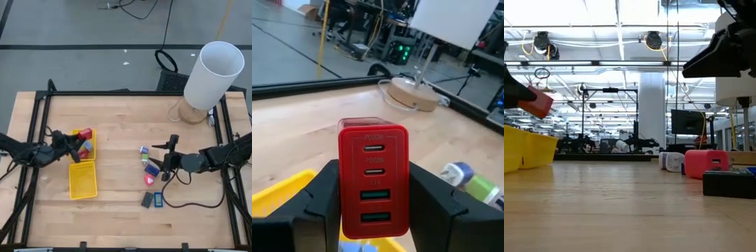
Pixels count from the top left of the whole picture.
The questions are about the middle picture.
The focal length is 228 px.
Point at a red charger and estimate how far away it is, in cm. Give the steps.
Pixel: (374, 178)
Opposite edges: (339, 179), (408, 177)
Apparent size = sqrt((408 - 339)^2 + (179 - 177)^2) = 69 px
True size: about 2.7 cm
Depth = focal length * true size / apparent size = 228 * 2.7 / 69 = 8.9 cm
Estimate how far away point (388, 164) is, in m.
0.087
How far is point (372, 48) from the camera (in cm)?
499.5
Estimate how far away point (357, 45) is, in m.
4.753
